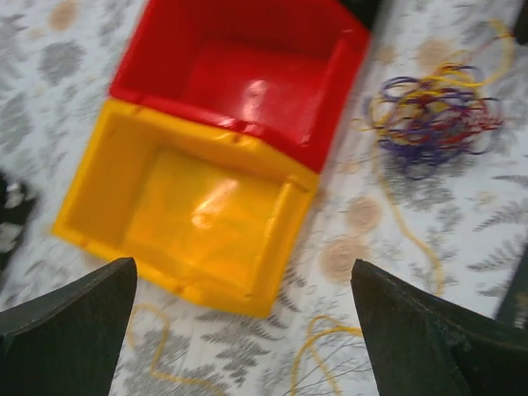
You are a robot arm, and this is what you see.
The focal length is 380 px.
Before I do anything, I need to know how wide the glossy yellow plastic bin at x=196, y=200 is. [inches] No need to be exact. Approximately 5 in
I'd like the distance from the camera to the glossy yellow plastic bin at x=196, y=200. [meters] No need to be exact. Approximately 0.35 m
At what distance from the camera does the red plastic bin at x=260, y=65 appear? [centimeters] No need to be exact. Approximately 35 cm
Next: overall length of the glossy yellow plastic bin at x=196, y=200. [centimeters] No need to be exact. Approximately 18 cm
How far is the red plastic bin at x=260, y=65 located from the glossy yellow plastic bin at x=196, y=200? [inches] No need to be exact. Approximately 6 in
